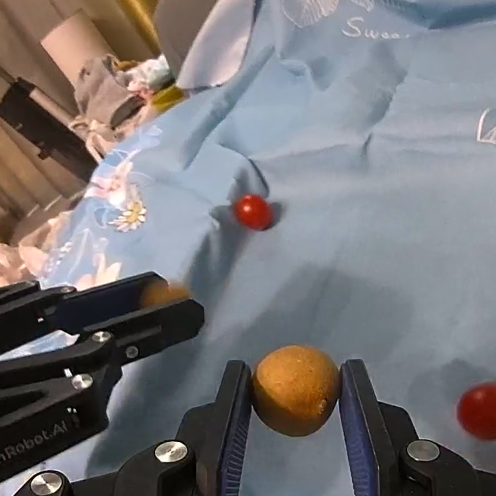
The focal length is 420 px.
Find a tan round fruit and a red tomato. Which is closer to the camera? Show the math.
Tan round fruit: at (295, 382), depth ≈ 10.9 cm
Red tomato: at (492, 413), depth ≈ 15.5 cm
Comparison: 10.9 < 15.5
Closer to the camera: tan round fruit
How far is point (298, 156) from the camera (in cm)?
33.3
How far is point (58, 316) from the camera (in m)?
0.16
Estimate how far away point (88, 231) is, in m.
0.46
